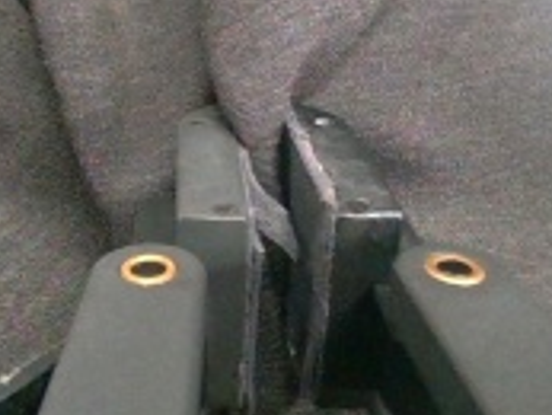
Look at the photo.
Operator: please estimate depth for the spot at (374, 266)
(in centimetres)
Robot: 8.6 cm.
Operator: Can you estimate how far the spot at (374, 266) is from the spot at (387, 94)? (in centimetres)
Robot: 5.2 cm.
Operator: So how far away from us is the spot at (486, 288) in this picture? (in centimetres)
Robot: 7.7 cm.
